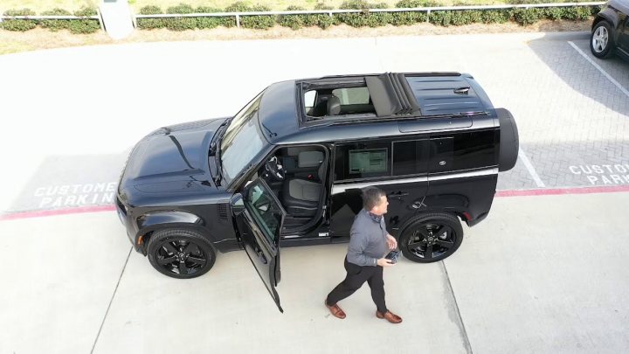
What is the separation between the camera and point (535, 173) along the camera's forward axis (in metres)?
7.61

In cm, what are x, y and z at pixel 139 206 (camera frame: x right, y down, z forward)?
(-200, 34, 546)

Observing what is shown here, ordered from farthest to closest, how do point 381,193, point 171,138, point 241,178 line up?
point 171,138
point 241,178
point 381,193

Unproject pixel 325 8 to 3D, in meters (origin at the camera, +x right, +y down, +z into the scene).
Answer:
(0.30, -4.58, 13.00)

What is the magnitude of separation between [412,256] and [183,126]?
12.2 ft

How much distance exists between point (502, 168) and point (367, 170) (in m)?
1.74

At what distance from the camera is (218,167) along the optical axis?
575 centimetres

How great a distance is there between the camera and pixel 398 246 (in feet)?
19.5

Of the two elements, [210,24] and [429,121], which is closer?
[429,121]

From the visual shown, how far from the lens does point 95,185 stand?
7.75 meters

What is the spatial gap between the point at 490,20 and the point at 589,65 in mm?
2874

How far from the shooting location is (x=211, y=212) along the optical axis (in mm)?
5469

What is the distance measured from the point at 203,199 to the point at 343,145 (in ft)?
5.60

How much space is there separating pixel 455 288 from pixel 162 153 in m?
4.04

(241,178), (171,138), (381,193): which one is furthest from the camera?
(171,138)

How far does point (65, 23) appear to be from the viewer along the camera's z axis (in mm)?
12891

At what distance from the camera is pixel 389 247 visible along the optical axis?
489 cm

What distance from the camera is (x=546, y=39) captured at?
12.1m

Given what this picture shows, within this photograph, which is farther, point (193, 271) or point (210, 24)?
point (210, 24)

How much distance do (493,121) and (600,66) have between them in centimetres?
726

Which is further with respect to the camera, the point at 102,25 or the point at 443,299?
the point at 102,25

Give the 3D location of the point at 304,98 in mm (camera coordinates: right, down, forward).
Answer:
(-123, -959, 5836)

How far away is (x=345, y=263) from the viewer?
498cm
